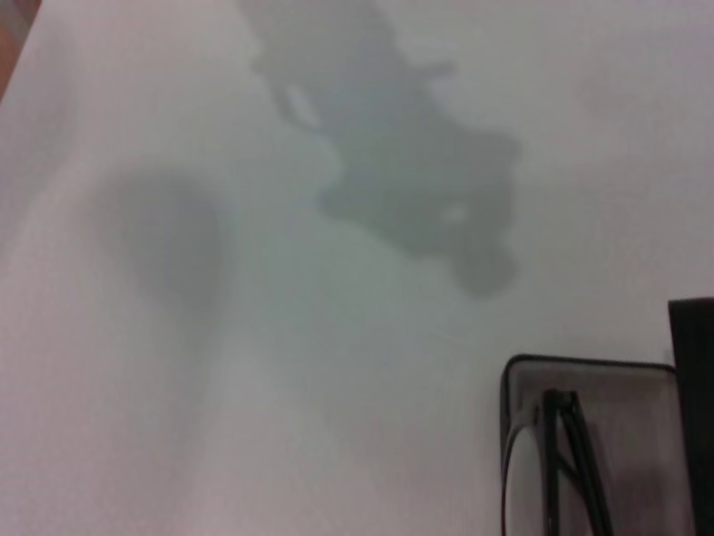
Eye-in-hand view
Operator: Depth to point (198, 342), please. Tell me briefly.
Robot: Point (198, 342) has a depth from the camera of 293 mm.
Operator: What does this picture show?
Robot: It shows a pale surface with grey shadows cast on it and a pair of dark-framed glasses in a dark-rimmed container at the lower right.
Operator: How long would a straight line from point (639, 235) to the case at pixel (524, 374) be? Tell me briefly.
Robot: A string stretched from point (639, 235) to the case at pixel (524, 374) would measure 94 mm.
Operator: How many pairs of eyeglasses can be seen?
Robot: There is one pair.
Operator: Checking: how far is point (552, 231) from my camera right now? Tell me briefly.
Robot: Point (552, 231) appears at a camera distance of 315 mm.
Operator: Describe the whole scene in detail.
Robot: A pale, smooth surface fills most of the view, with blurry grey shadows falling across it, including a dark irregular one near the top. In the lower right corner, a pair of dark-framed glasses rests in a grey-lined container with a black rim, beside a black object at the right edge. A small patch of brown shows in the top left corner.
